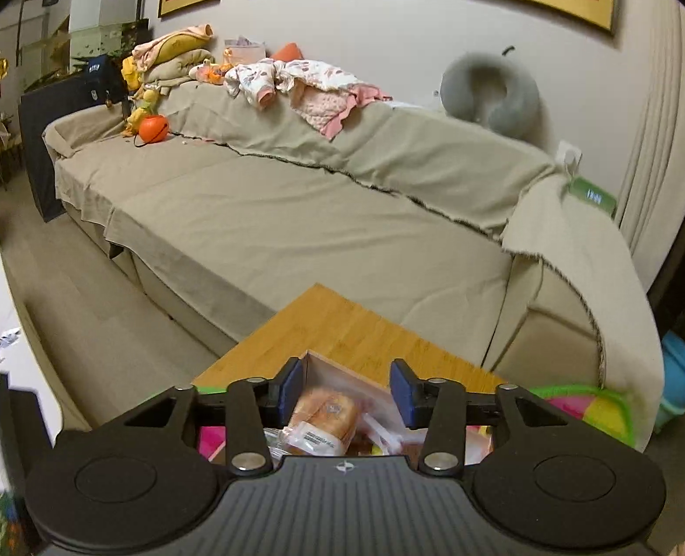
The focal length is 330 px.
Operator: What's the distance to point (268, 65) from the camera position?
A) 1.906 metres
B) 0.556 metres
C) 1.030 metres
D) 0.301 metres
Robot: C) 1.030 metres
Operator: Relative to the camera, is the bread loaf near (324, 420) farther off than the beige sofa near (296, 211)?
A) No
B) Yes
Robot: A) No
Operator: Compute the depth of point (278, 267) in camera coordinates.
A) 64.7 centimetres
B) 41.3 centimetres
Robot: A) 64.7 centimetres
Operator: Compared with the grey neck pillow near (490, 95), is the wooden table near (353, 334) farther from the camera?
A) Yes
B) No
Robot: B) No
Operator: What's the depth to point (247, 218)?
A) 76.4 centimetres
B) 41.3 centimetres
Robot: A) 76.4 centimetres
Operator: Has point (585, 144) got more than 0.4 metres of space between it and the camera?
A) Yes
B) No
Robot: A) Yes
